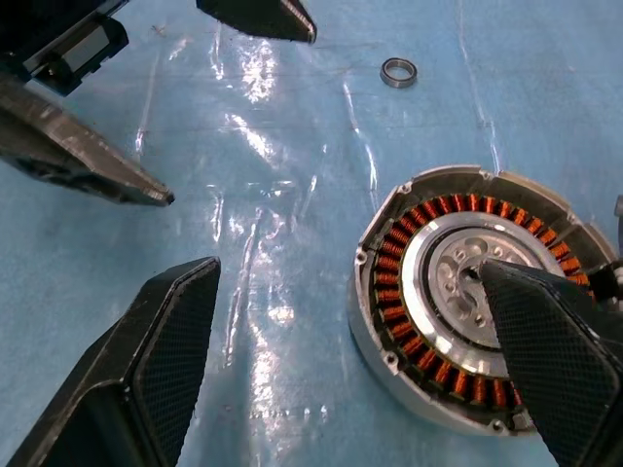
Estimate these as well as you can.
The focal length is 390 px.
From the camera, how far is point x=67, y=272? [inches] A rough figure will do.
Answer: 6 inches
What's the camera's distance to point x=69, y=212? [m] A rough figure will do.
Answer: 0.17 meters
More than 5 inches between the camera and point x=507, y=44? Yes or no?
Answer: yes
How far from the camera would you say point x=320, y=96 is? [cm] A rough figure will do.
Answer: 21 centimeters
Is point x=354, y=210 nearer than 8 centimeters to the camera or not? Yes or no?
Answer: no
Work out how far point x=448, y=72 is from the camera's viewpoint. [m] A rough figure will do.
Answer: 0.22 meters
